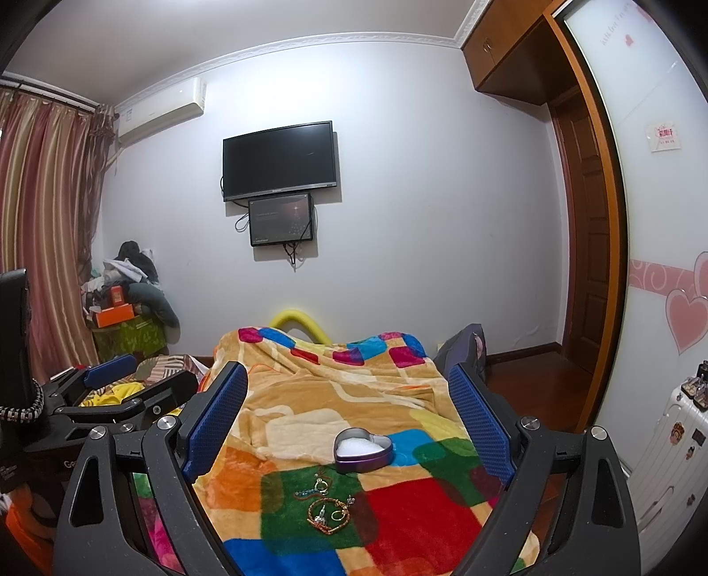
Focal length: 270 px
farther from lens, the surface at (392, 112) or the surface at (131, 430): the surface at (392, 112)
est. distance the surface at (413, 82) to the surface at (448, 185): 79cm
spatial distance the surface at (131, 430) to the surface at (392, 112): 191cm
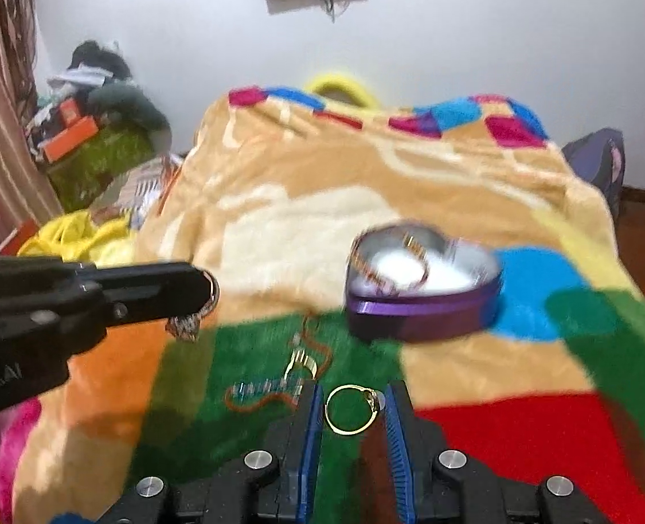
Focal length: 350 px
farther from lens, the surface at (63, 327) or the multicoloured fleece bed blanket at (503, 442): the multicoloured fleece bed blanket at (503, 442)
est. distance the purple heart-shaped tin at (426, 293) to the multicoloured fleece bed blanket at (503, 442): 9cm
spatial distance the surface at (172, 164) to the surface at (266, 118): 52cm
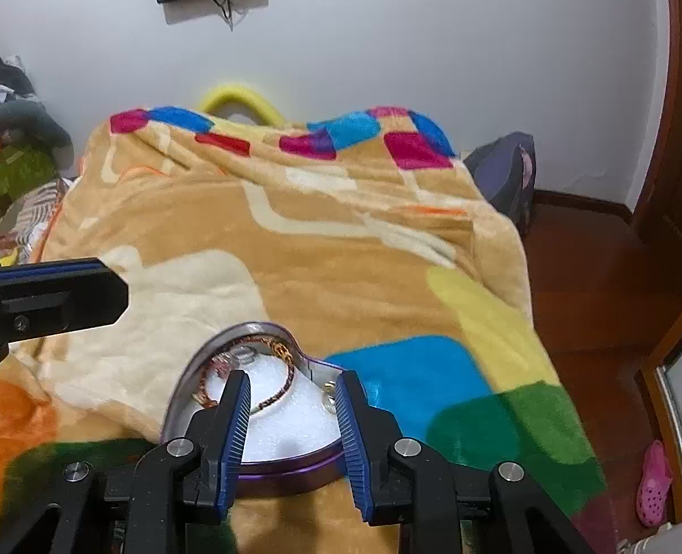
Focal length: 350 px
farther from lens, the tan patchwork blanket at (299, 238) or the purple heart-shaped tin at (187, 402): the tan patchwork blanket
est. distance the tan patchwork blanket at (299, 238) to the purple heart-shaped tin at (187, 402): 18cm
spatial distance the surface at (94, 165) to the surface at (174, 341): 54cm
